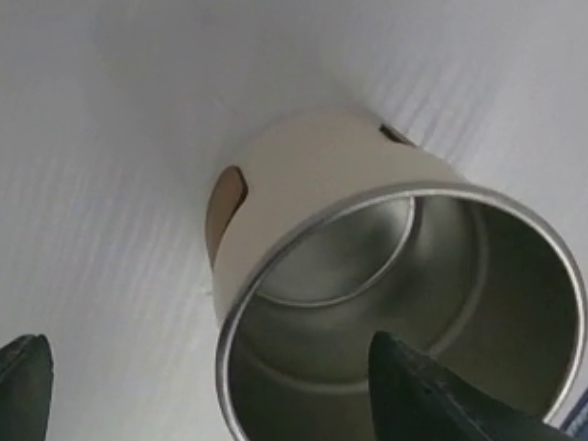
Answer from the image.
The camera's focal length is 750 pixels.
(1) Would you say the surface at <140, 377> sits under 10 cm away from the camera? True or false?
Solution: false
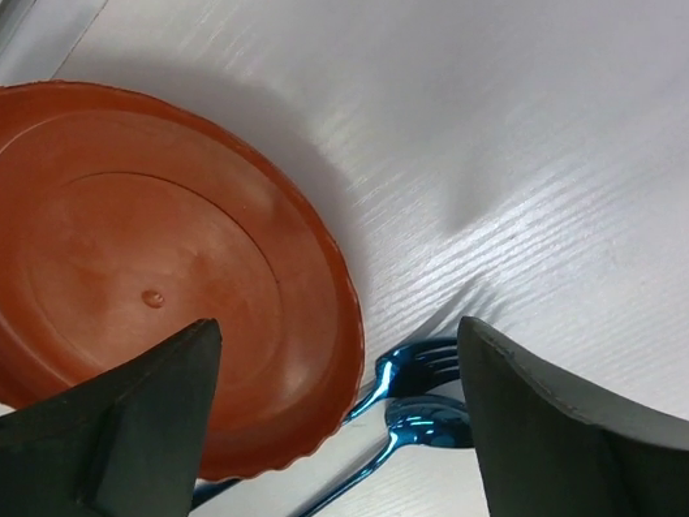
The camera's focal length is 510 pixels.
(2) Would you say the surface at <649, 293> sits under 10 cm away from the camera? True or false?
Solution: false
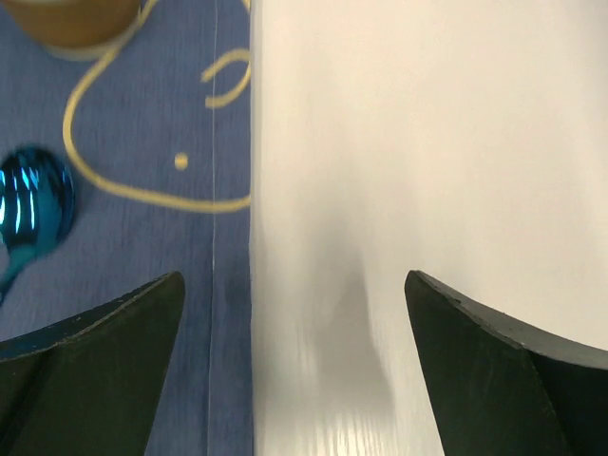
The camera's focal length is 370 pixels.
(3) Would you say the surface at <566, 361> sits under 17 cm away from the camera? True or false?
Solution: true
